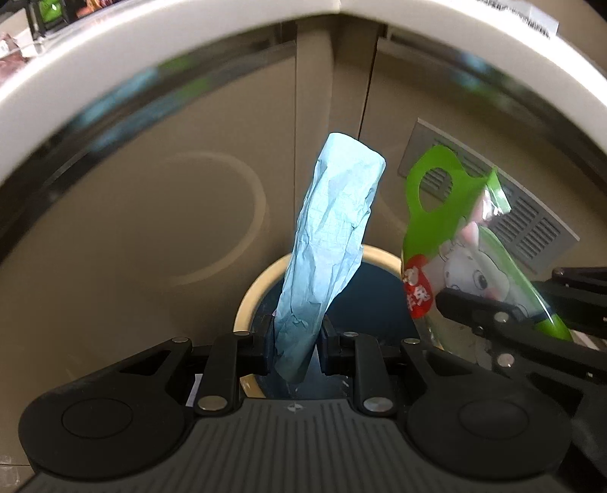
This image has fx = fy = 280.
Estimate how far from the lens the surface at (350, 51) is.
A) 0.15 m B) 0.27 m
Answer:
B
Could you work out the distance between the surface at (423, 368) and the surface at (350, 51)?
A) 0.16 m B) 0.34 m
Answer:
B
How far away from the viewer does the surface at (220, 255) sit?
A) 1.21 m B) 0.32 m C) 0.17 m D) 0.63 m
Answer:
B
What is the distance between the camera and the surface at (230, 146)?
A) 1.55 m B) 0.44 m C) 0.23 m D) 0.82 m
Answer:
C
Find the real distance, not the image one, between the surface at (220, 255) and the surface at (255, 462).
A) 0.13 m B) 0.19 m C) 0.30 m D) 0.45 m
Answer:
C
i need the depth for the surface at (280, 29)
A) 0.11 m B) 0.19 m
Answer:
B
